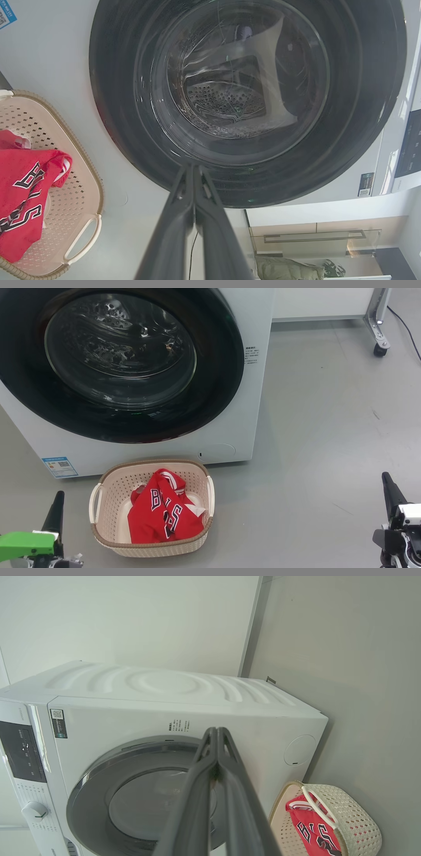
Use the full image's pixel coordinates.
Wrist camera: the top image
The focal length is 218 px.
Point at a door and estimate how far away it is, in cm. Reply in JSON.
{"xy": [118, 111], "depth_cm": 35.1}
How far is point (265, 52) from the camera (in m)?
0.335
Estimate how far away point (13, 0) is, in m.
0.298
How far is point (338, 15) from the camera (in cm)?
25.4
